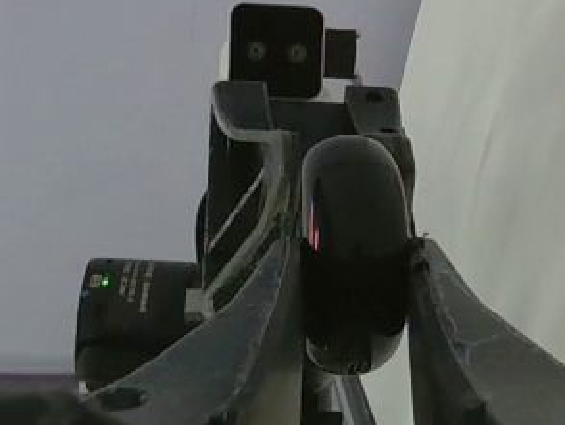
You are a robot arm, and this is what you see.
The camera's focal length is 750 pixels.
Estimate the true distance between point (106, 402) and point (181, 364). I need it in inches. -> 0.6
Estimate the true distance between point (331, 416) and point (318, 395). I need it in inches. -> 0.7
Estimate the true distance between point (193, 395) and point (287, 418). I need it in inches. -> 1.4
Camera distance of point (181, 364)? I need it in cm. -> 8.8
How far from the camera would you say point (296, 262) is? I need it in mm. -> 130
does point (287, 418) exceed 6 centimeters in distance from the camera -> yes
